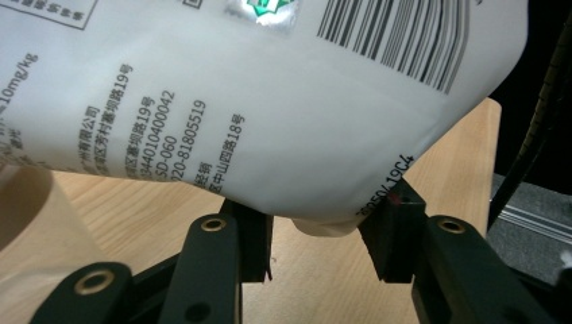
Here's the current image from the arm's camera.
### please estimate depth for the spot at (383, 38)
around 0.063m

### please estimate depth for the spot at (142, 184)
around 0.223m

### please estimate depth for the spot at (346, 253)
around 0.175m

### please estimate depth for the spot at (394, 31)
around 0.063m

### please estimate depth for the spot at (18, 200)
around 0.088m

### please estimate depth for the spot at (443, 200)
around 0.211m

